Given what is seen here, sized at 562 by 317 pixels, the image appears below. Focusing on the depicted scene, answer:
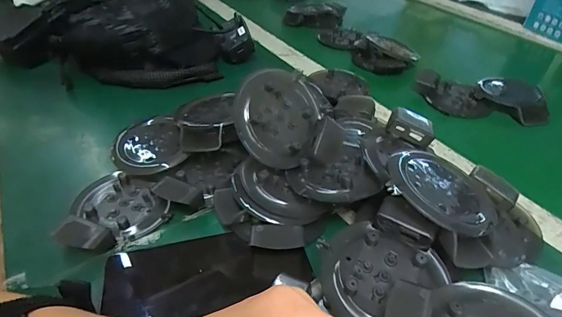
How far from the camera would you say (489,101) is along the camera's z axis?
0.470m

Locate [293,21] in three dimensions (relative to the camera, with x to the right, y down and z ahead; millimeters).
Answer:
(24, -263, 674)

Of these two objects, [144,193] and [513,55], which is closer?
[144,193]

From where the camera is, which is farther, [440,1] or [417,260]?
[440,1]

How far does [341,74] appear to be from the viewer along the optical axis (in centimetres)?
50.3

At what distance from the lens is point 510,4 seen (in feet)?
2.337

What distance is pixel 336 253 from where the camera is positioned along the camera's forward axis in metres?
0.258

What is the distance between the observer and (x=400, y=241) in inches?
10.38

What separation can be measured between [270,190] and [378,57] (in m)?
0.365

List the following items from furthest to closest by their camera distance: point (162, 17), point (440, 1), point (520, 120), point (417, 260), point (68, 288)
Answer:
point (440, 1) > point (162, 17) > point (520, 120) > point (417, 260) > point (68, 288)

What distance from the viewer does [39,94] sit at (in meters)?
0.518

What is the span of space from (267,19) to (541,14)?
22.58 inches

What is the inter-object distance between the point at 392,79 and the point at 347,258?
36.2cm

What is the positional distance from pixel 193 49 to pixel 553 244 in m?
0.481

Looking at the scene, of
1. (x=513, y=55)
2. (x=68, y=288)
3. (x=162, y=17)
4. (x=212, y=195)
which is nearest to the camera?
(x=68, y=288)

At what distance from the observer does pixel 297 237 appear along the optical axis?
10.68 inches

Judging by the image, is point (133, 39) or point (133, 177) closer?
point (133, 177)

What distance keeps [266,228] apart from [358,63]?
354 millimetres

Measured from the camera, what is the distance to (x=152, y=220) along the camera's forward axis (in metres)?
0.316

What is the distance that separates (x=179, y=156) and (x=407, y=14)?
0.759 m

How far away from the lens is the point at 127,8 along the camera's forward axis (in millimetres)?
497

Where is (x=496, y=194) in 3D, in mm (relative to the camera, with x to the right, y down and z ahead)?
(192, 32, 312)

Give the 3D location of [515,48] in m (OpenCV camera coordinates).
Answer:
(0.447, -0.210, 0.667)
